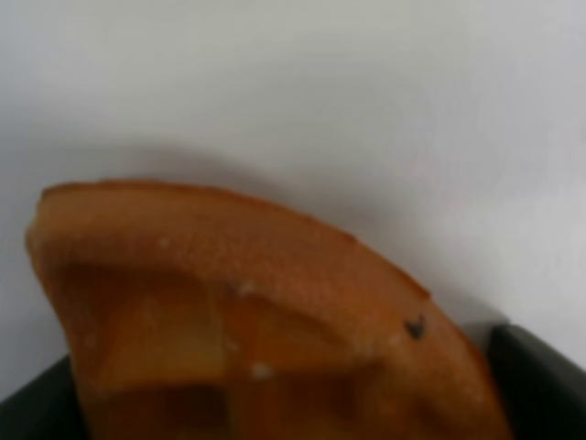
**Quick one: depth of the spot at (355, 53), in cm?**
9.8

**Give me the range from the camera to the spot at (181, 82). Use cm.**
10.1

**How far apart, point to point, are the spot at (453, 145) and the spot at (385, 185), in cm?**
1.4

